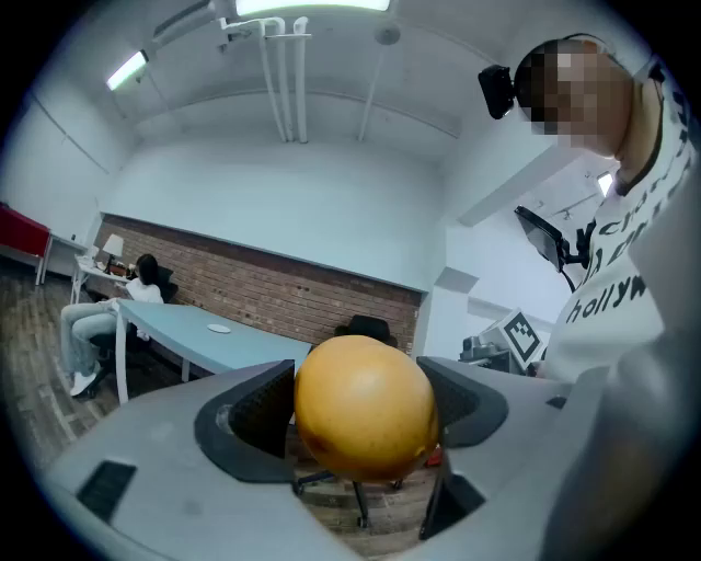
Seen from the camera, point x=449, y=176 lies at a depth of 156 centimeters.
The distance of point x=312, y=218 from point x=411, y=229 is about 94 centimeters.
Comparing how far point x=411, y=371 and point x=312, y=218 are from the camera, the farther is point x=312, y=218.
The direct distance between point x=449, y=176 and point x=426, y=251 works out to 100 centimeters.
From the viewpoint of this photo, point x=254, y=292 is 135 centimeters away.
